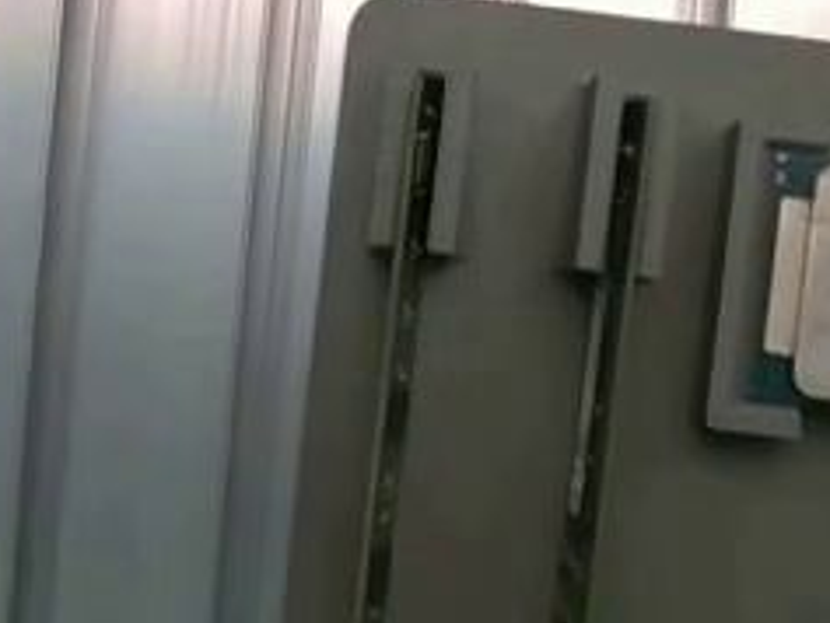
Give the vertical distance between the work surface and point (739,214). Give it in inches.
Its height is 0.8 inches.
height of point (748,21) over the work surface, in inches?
It's 0.0 inches up.
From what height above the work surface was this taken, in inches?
The camera is at 10.6 inches.
